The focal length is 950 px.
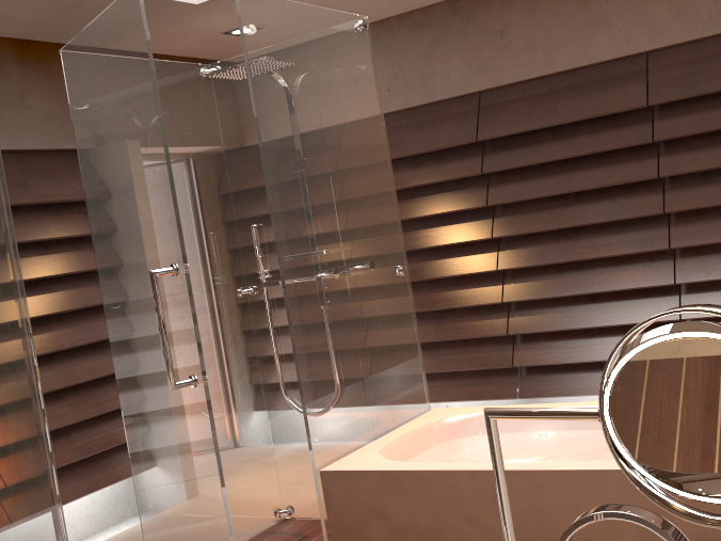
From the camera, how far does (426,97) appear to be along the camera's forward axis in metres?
5.67

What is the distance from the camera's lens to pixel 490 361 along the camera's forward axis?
5.60 m

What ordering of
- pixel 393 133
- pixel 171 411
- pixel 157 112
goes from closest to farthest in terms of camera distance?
pixel 157 112, pixel 171 411, pixel 393 133

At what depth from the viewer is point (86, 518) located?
5044mm

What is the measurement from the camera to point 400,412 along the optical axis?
3866 mm

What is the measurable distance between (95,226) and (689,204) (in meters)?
3.00

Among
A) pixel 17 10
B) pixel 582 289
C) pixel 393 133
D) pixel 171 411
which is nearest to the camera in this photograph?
pixel 171 411

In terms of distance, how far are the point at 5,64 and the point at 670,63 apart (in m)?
3.44

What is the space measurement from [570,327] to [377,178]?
1898 mm

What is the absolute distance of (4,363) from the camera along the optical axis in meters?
1.69

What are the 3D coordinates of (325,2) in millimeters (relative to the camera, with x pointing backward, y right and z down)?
(-4878, -180, -1385)

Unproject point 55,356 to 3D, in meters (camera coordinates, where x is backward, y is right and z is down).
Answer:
(-4.88, -1.57, 0.45)

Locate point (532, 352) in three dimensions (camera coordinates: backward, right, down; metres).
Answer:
(-5.47, 0.99, 0.47)

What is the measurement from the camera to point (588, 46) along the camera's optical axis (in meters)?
5.14

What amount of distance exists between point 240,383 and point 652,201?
7.76 ft

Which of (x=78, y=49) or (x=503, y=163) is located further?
(x=503, y=163)

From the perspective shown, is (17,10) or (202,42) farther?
(202,42)

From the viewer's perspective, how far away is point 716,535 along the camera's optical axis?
2.64 m

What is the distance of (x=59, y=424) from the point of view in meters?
4.75

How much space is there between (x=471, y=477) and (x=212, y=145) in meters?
2.16

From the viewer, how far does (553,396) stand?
5403 millimetres

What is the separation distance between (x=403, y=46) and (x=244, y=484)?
111 inches
